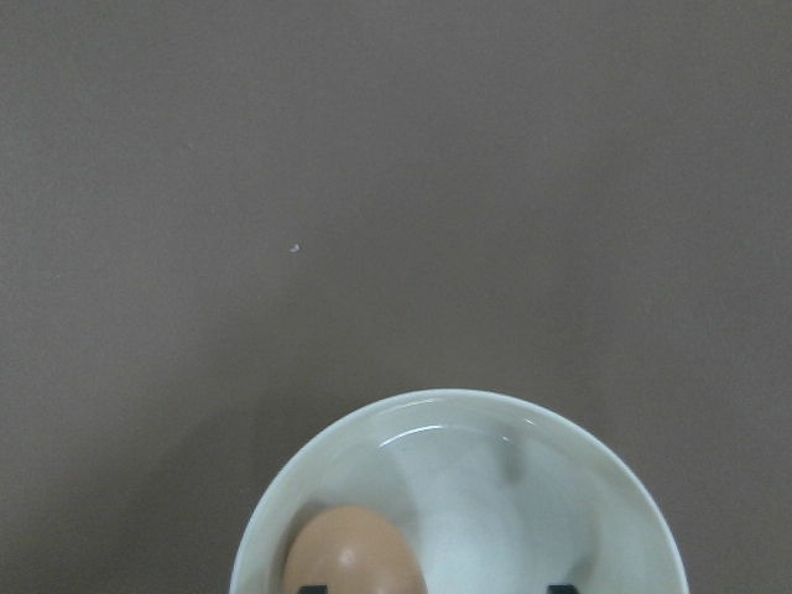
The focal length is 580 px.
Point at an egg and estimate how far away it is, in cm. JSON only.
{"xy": [350, 551], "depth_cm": 15.9}
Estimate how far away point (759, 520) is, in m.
0.19
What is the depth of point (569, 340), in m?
0.19
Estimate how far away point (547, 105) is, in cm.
19.6
